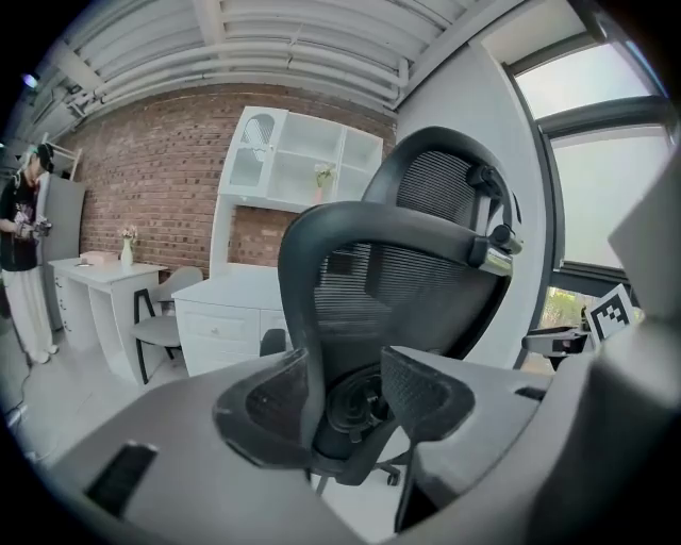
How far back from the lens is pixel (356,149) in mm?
1123
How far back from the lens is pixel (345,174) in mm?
1051
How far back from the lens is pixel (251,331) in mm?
602
